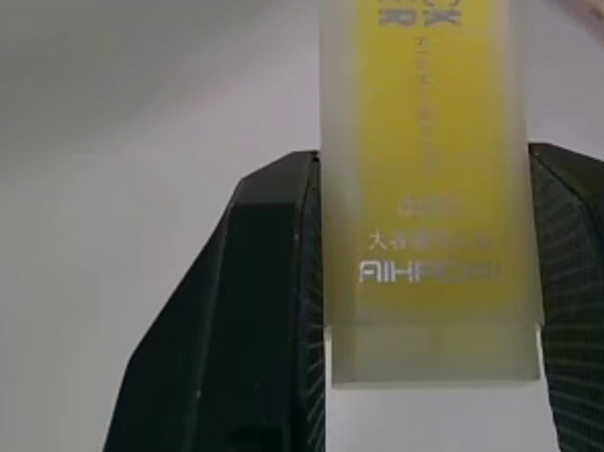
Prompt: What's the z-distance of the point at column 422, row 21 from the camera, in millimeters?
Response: 92

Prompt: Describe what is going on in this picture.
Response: A gripper with two dark fingers is holding an upright item with printing on its front. The background is a plain, pale grey-white surface, and the image is a little blurry.

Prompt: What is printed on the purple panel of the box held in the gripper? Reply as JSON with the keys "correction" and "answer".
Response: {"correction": "The panel is yellow, not purple.", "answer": "Pale lettering, including some Chinese characters, though much of it is hard to read."}

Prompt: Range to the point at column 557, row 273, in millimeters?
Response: 82

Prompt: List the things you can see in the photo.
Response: Two dark gripper fingers, a yellow and whitish box-like package with printed text, and a pale surface behind them.

